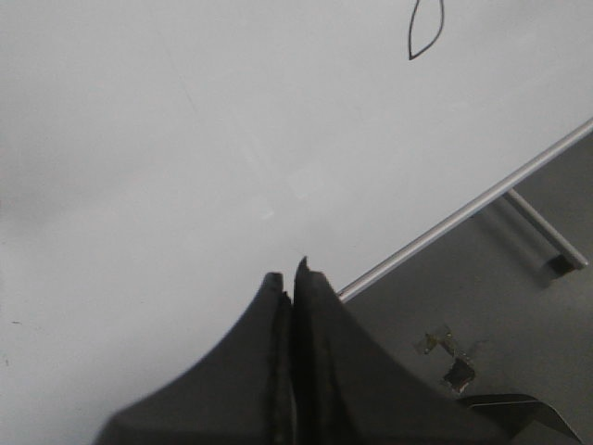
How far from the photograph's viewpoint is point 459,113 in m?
0.448

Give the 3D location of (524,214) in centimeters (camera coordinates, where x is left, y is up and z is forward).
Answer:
(-59.9, -3.4, 120.5)

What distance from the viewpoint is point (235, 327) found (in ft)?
0.304

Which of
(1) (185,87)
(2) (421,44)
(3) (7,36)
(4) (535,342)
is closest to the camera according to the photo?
(3) (7,36)

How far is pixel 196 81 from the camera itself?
1.048 feet

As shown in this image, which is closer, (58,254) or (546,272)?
(58,254)

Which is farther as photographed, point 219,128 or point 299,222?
point 299,222

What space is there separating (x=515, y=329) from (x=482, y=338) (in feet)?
0.295

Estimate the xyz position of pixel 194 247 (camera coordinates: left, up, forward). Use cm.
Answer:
(8.4, -3.8, 37.1)

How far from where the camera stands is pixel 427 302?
1193 mm

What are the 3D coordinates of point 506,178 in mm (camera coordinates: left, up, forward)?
(-238, 27, 520)

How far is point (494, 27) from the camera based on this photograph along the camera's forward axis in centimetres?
42.6

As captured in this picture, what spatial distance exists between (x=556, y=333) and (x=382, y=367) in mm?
1283

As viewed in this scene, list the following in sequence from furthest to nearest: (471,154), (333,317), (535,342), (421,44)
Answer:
1. (535,342)
2. (471,154)
3. (421,44)
4. (333,317)

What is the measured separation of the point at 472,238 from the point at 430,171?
89.2 cm

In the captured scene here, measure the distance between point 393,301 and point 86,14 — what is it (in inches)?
41.96

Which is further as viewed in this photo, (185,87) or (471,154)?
(471,154)

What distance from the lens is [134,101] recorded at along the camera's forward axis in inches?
12.05

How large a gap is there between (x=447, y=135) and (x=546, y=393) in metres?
0.930

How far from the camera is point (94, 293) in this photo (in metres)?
0.346

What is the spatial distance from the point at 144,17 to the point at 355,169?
216mm

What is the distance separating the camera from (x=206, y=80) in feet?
1.057

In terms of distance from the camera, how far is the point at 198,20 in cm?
30.5
